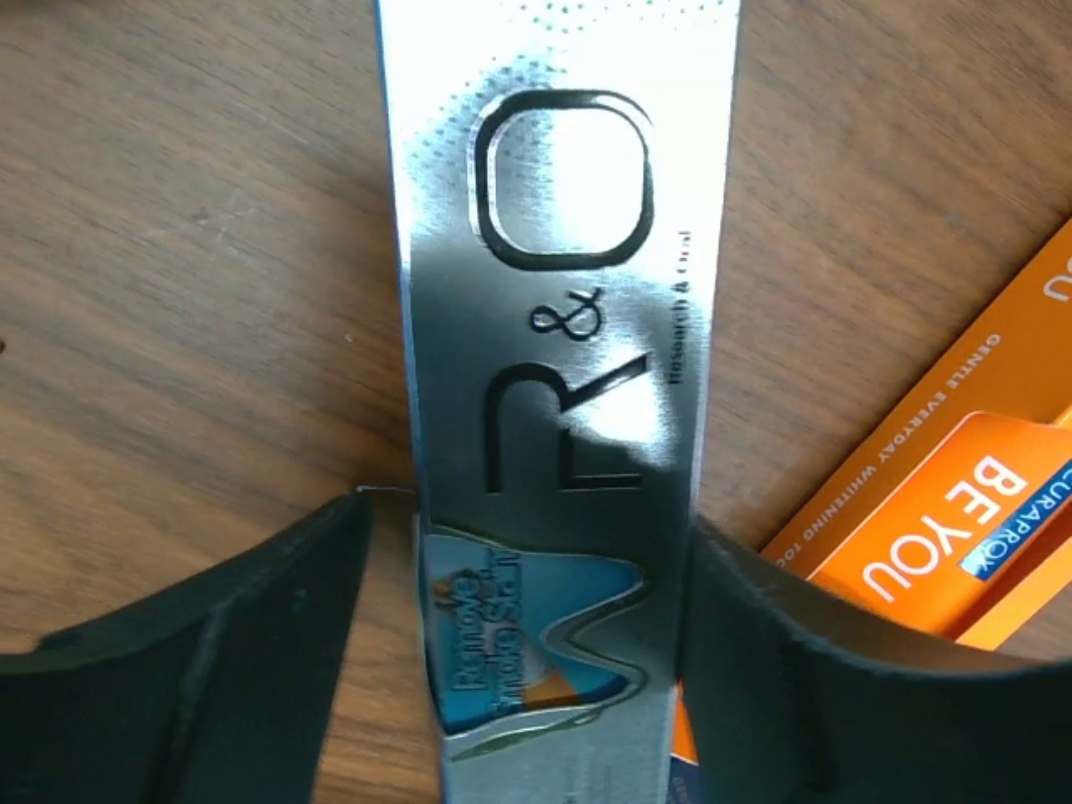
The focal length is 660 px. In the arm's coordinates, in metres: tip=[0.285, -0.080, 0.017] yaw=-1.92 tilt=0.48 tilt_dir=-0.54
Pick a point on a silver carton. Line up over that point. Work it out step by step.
Silver carton: pixel (561, 335)
Spot straight below the gripper: (510, 515)
Offset right in the image ≈ 0.006 m
Offset up in the image ≈ 0.051 m
Image right, in the arm's axes = (cos(yaw), sin(yaw)) = (cos(-1.92), sin(-1.92)) = (-0.342, -0.940)
Image up, in the arm's axes = (-sin(yaw), cos(yaw)) = (0.940, -0.342)
Move = offset right × image right + offset up × image up = 0.006 × (-0.342, -0.940) + 0.051 × (0.940, -0.342) = (0.046, -0.023) m
New position = tip + move = (0.285, -0.080) + (0.046, -0.023) = (0.331, -0.103) m
Distance to move = √(0.046² + (-0.023)²) = 0.051 m
Lined up before the move (within 0.02 m)? 0.051 ≥ 0.02, so no
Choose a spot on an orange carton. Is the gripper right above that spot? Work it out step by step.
Orange carton: pixel (938, 511)
Spot straight below the gripper: (510, 515)
Offset right in the image ≈ 0.090 m
Offset up in the image ≈ 0.007 m
Image right, in the arm's axes = (cos(yaw), sin(yaw)) = (cos(-1.92), sin(-1.92)) = (-0.342, -0.940)
Image up, in the arm's axes = (-sin(yaw), cos(yaw)) = (0.940, -0.342)
Move = offset right × image right + offset up × image up = 0.090 × (-0.342, -0.940) + 0.007 × (0.940, -0.342) = (-0.024, -0.087) m
New position = tip + move = (0.285, -0.080) + (-0.024, -0.087) = (0.261, -0.167) m
Distance to move = √((-0.024)² + (-0.087)²) = 0.090 m
Lined up (within 0.02 m)? 0.090 ≥ 0.02, so no
